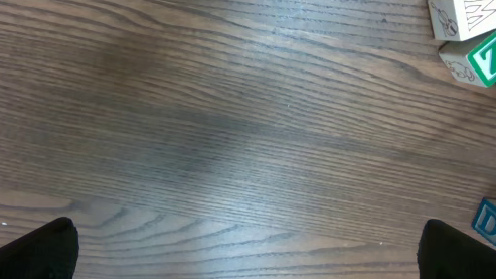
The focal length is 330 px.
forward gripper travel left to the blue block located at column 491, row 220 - 14 cm
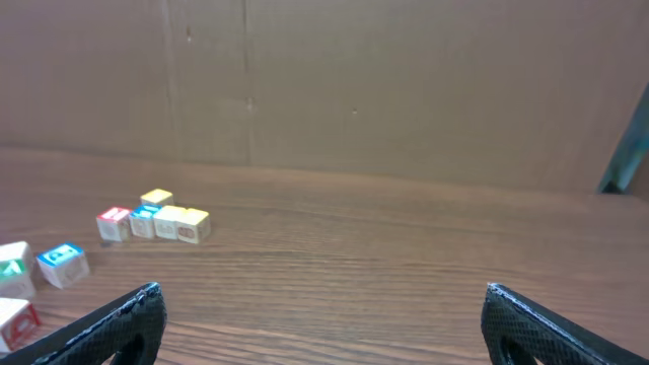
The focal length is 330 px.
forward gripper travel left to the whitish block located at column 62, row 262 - 19 cm
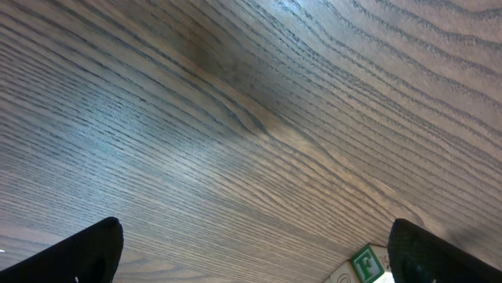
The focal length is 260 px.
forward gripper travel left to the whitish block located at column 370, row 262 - 9 cm
